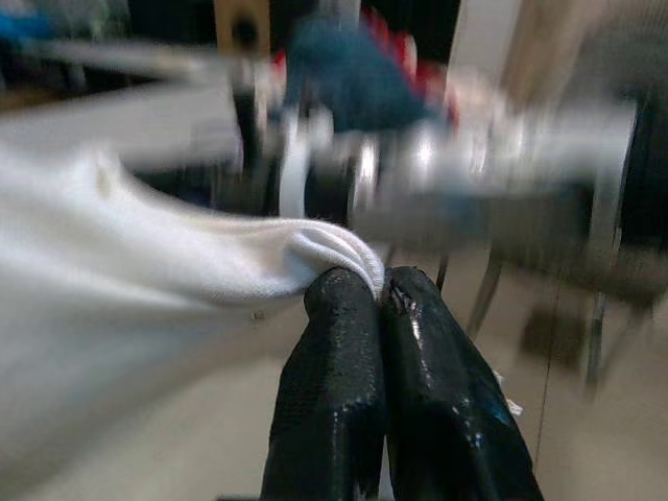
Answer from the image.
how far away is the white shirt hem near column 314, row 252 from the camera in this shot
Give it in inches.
around 3.6 in

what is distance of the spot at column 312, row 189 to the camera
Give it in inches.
around 8.7 in

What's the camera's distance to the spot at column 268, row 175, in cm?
around 21.2 cm

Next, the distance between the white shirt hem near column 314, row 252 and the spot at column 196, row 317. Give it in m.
around 0.035 m

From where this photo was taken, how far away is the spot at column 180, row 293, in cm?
around 10.1 cm

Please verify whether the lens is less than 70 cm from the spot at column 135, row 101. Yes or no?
no

